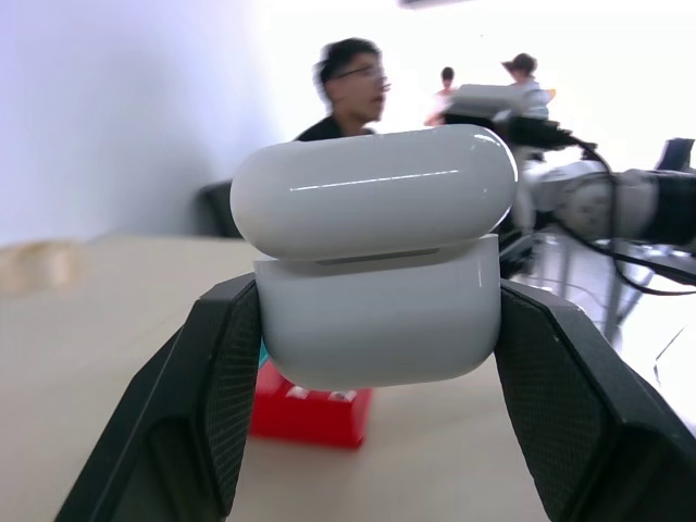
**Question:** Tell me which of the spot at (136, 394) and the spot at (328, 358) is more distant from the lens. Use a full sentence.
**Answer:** Seen from the camera, of the spot at (136, 394) and the spot at (328, 358) the further one is the spot at (328, 358).

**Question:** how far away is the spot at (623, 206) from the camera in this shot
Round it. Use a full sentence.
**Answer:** The range from the camera to the spot at (623, 206) is 32 cm.

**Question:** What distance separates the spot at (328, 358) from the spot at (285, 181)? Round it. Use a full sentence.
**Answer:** The 3D distance between the spot at (328, 358) and the spot at (285, 181) comes to 4 cm.

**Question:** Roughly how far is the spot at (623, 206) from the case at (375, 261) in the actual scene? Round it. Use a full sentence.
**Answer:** The actual distance between the spot at (623, 206) and the case at (375, 261) is close to 31 cm.

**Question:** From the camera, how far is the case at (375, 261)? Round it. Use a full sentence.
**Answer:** The distance between the camera and the case at (375, 261) comes out to 9 cm.

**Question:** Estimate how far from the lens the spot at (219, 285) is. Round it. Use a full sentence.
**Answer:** The distance between the lens and the spot at (219, 285) is 9 cm.

